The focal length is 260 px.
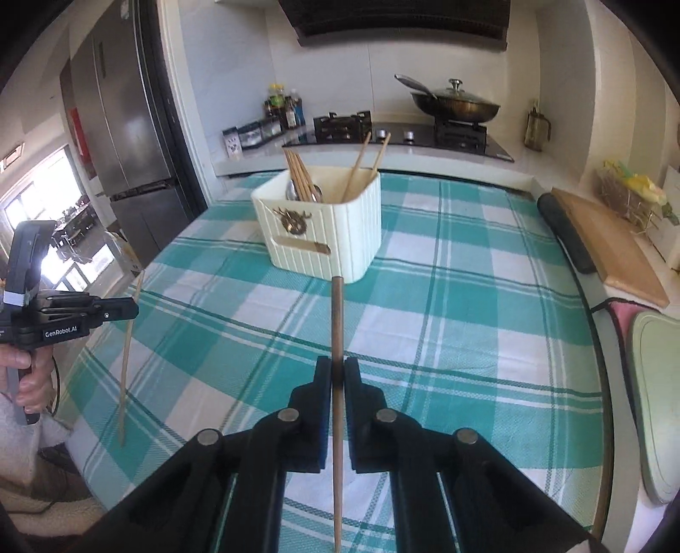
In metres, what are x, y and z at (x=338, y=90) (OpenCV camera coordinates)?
(0.013, -0.952, 0.949)

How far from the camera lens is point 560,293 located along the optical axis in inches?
11.90

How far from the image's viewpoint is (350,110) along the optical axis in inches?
39.79

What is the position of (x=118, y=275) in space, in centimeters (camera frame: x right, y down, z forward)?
(-226.4, -20.6, 202.1)

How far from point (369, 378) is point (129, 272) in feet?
8.828

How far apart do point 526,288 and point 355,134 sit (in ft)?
2.487

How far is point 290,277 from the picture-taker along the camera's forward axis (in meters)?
0.396

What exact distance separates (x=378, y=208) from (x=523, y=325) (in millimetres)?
262

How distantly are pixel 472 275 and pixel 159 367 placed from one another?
47.8cm

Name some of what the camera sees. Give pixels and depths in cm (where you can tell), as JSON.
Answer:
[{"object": "darker brown chopstick", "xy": [336, 319]}, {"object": "lidded pan", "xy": [454, 104], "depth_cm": 57.1}, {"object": "stove", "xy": [404, 132]}, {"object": "wooden cutting board", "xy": [616, 251]}]

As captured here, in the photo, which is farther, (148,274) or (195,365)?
(148,274)

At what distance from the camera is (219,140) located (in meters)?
0.780

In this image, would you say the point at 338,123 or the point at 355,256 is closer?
the point at 355,256

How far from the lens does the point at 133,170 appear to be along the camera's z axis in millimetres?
844

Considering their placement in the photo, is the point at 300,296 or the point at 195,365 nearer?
the point at 195,365

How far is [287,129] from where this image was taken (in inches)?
40.67

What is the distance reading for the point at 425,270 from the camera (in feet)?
1.223

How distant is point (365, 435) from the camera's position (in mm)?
70
